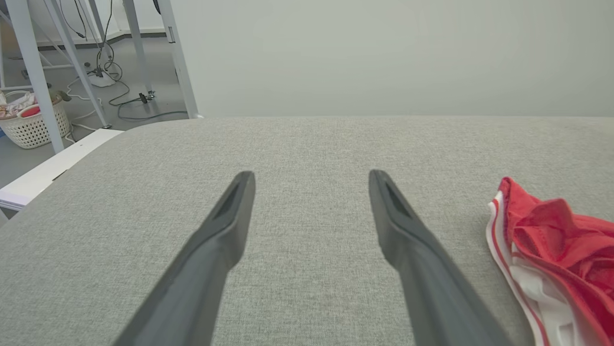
Looking through the camera, the spot at pixel [586, 100] is about 0.608 meters away.
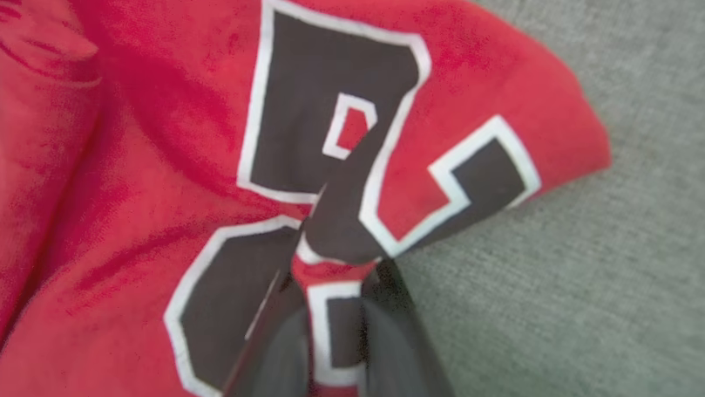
Looking through the camera, the spot at pixel [576, 183] is about 0.087 meters away.
